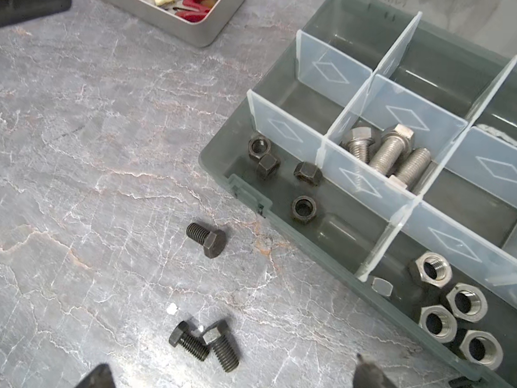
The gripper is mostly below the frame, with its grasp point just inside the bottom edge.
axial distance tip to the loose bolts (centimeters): 15.2
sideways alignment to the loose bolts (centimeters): 1.9 left
